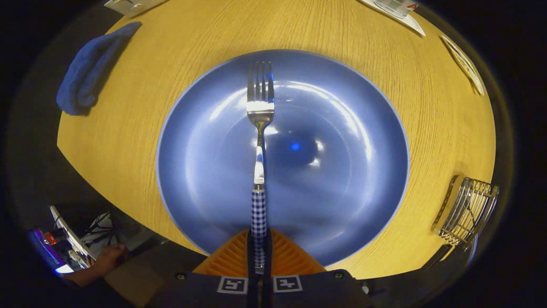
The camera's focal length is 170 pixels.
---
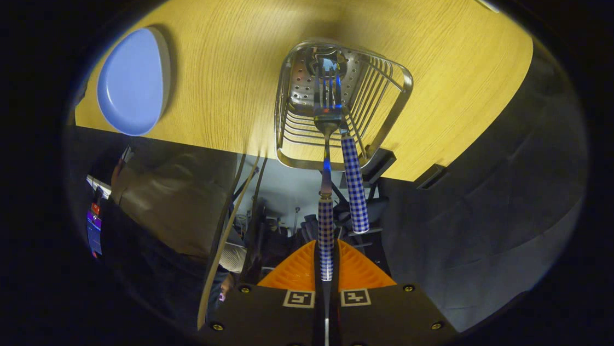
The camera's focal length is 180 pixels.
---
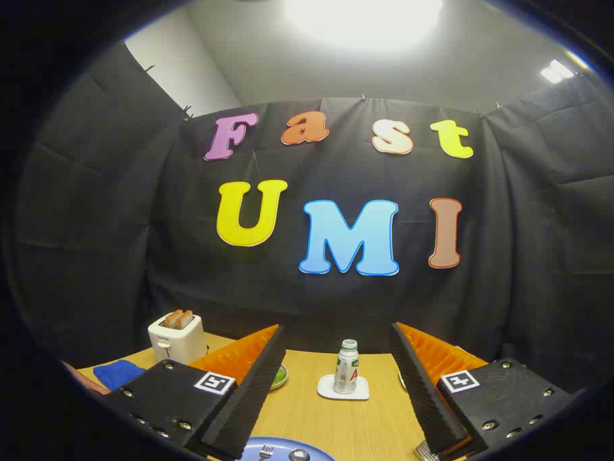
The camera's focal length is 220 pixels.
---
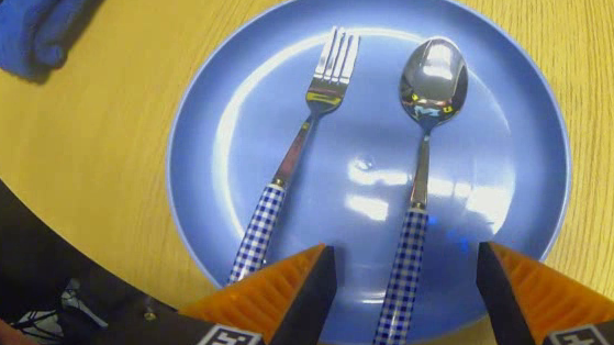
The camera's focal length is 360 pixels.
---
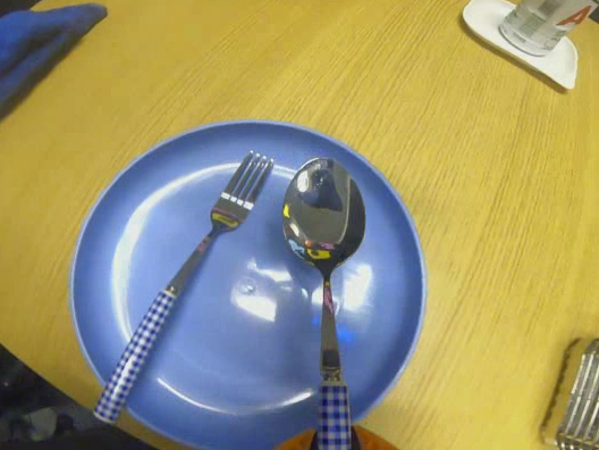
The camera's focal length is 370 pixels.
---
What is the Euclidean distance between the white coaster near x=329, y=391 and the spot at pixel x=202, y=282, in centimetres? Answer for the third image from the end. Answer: 68 cm.
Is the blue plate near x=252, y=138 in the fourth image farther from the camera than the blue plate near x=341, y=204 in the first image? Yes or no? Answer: Yes.
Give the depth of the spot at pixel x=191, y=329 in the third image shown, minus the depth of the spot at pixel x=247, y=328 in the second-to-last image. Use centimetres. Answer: 43 cm.
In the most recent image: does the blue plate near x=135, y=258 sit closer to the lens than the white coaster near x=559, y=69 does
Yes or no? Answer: Yes.
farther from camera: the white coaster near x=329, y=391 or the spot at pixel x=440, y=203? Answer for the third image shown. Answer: The spot at pixel x=440, y=203.
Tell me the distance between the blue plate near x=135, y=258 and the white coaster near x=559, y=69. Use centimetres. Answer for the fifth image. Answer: 43 cm.
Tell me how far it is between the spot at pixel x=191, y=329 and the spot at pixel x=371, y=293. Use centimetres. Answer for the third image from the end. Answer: 60 cm.
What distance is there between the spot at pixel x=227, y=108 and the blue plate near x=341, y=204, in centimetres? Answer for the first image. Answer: 14 cm.
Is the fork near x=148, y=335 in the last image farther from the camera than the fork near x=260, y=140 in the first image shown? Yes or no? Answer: Yes.
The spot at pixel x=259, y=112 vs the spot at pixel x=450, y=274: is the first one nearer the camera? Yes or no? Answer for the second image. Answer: Yes.
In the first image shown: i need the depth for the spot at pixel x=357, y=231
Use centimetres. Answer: 13 cm.
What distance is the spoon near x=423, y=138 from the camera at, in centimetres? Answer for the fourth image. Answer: 18 cm.
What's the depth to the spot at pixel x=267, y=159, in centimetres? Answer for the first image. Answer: 14 cm.
